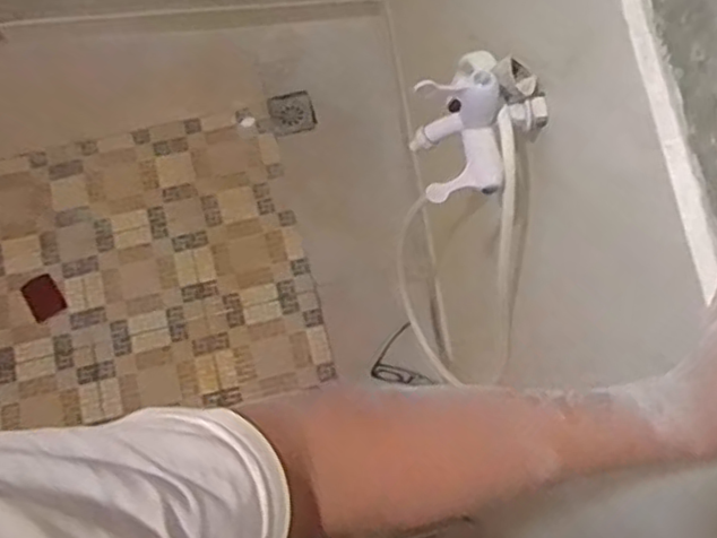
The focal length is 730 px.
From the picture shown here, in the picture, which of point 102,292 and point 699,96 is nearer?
point 699,96

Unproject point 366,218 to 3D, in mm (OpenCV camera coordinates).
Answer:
(20, -118, 1724)

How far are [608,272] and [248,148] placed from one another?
45.19 inches

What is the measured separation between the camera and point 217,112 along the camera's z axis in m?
1.883

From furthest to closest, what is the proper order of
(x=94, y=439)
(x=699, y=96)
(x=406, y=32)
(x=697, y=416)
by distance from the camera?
(x=406, y=32) → (x=699, y=96) → (x=697, y=416) → (x=94, y=439)

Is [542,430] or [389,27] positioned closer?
[542,430]

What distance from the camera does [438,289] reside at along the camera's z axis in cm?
164.5

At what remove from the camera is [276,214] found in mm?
1792

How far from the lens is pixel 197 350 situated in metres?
1.667

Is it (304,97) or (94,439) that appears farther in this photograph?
(304,97)

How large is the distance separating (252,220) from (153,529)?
1.502 m

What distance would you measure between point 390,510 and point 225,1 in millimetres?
1759

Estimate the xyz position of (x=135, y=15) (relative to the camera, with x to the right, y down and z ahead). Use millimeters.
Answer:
(-587, -667, 1928)

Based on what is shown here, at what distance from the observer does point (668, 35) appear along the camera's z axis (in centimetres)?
54.8

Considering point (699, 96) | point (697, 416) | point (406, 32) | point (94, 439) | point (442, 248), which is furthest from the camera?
point (406, 32)

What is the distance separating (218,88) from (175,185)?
0.915 feet

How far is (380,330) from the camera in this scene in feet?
5.465

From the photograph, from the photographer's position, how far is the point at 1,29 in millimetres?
1904

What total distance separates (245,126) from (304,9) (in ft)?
1.143

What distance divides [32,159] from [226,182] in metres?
0.486

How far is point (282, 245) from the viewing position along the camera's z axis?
68.05 inches

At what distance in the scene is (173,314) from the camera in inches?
66.17

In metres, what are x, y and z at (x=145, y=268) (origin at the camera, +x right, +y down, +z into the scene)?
(-0.502, -0.001, 1.730)
